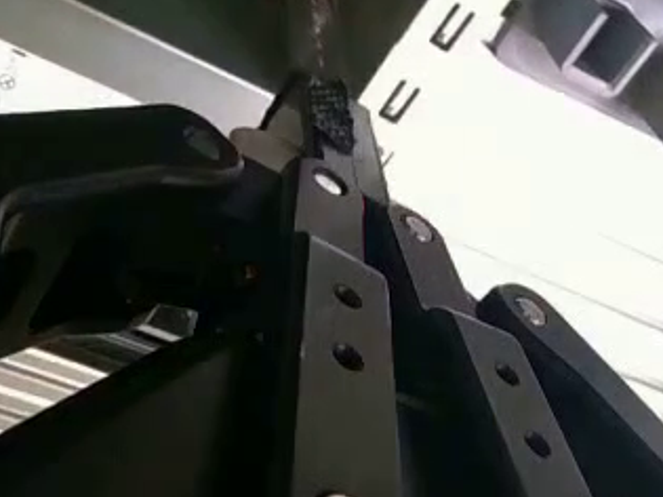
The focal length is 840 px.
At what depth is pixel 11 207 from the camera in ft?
0.270

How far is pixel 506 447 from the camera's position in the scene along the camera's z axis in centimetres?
8.1

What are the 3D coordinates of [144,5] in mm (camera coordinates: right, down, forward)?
(-49, -64, 211)

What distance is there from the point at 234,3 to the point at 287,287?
0.567 ft

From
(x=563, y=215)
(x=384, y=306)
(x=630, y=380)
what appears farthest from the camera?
(x=630, y=380)

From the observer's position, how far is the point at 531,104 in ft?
1.308

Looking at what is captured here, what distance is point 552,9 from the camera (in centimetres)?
35.7

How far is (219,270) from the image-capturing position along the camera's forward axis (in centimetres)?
11.1

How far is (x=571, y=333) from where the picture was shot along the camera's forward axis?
0.116 metres

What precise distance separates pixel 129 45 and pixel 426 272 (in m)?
0.121

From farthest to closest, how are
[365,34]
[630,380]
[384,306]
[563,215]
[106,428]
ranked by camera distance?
[630,380] > [563,215] > [365,34] > [384,306] > [106,428]

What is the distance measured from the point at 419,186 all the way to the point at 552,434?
1.117 ft

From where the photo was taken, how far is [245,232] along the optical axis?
112 mm

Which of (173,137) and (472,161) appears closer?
(173,137)

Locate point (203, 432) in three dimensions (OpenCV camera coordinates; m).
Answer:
(-0.012, 0.016, 0.076)

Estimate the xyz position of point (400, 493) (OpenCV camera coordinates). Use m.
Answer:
(0.006, 0.020, 0.071)

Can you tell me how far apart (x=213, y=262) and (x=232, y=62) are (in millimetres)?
114

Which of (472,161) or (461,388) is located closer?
(461,388)

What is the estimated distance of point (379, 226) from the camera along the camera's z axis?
0.124 metres

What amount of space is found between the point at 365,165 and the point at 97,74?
98 mm

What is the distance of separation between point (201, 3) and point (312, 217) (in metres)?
0.144

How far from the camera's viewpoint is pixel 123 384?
0.077 metres

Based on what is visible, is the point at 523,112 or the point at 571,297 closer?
the point at 523,112
